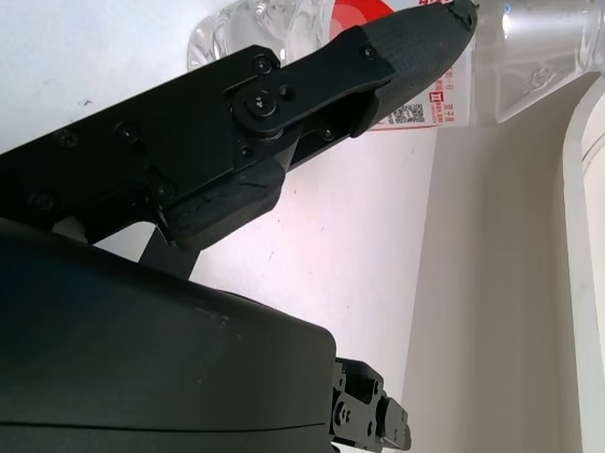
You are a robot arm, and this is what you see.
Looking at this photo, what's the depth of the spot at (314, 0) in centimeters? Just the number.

16.2

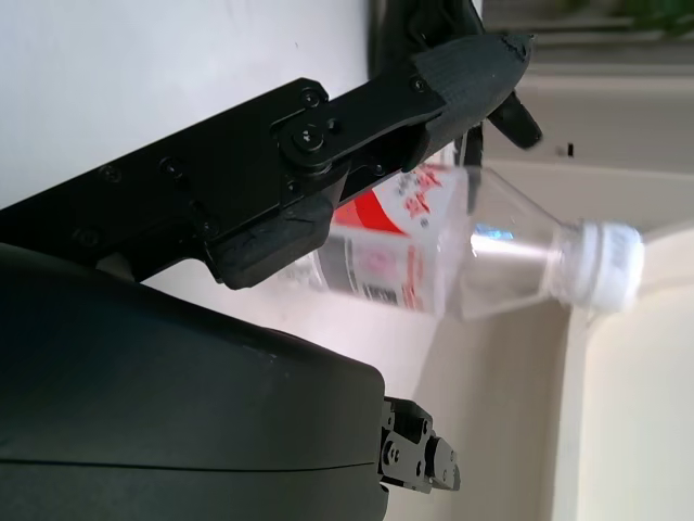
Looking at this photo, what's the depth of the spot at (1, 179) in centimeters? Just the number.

12.4

